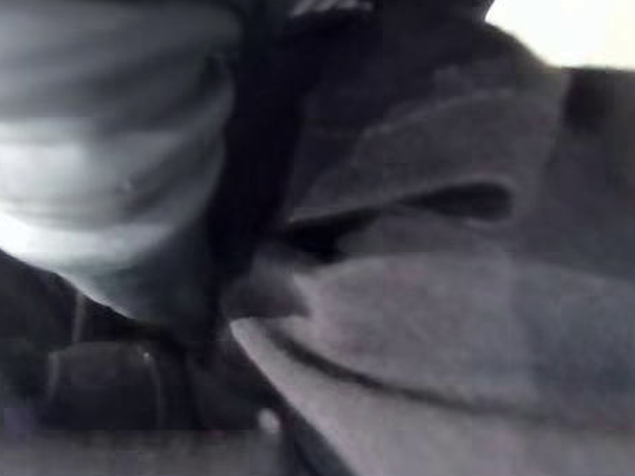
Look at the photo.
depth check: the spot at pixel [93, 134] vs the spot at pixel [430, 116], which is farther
The farther one is the spot at pixel [430, 116].
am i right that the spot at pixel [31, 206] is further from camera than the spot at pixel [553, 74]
Nope.
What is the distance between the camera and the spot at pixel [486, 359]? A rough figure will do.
It's roughly 0.05 meters from the lens.
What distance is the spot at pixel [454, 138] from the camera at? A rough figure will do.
Approximately 0.07 meters.
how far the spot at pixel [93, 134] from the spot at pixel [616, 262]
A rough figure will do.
My estimate is 0.06 meters.
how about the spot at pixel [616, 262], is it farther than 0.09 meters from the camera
Nope.
